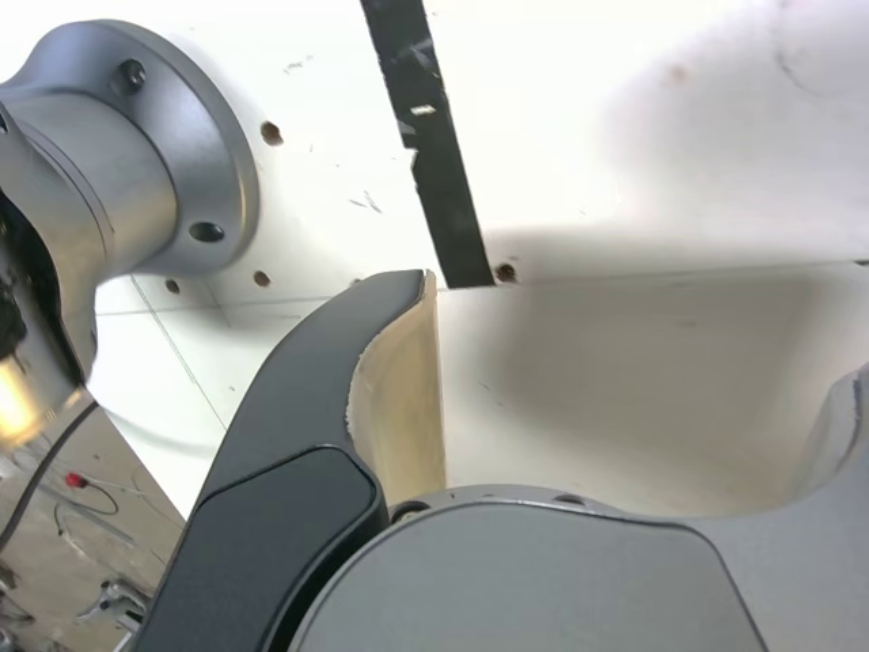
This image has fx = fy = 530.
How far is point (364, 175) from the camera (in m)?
0.20
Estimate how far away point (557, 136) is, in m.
0.17
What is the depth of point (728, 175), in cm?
15.9
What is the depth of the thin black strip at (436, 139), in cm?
19.5
